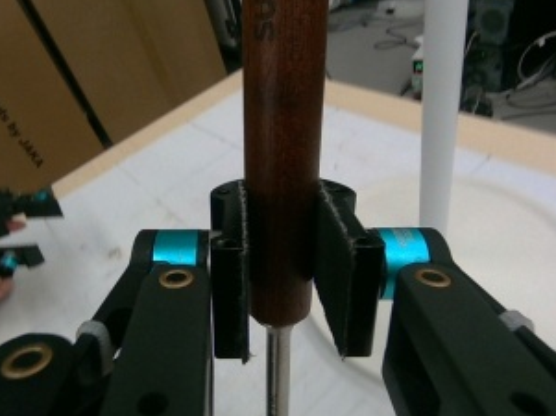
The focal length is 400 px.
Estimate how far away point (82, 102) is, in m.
2.084
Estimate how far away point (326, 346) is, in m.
0.295
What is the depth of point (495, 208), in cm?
32.8
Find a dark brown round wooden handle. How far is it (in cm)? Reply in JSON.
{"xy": [285, 0], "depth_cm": 8.2}
